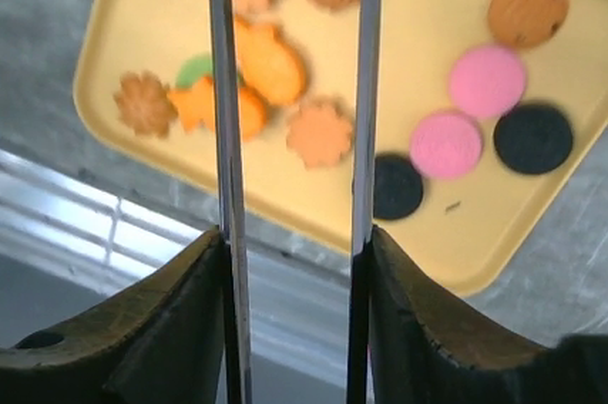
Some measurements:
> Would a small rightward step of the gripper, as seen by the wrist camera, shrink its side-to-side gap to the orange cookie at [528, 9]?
Yes
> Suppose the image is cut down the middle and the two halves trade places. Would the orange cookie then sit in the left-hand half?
Yes
